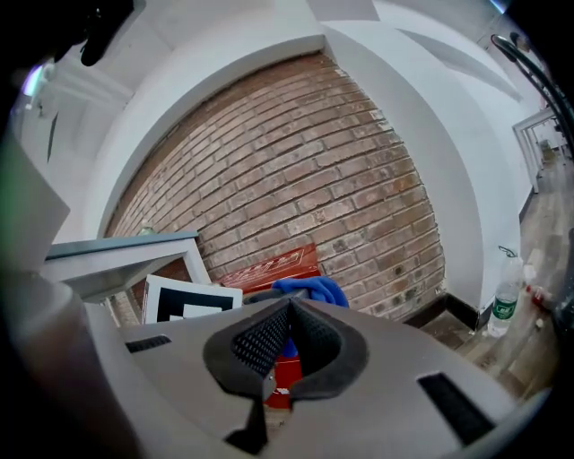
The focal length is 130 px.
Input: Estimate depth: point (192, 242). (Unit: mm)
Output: 496 mm
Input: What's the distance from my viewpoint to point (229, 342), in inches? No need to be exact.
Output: 2 in
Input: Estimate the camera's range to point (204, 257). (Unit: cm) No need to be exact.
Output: 54 cm
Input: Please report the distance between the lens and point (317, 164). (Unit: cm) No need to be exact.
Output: 45 cm
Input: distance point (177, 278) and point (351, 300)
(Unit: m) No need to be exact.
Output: 0.84 m
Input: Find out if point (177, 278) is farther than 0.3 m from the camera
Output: yes
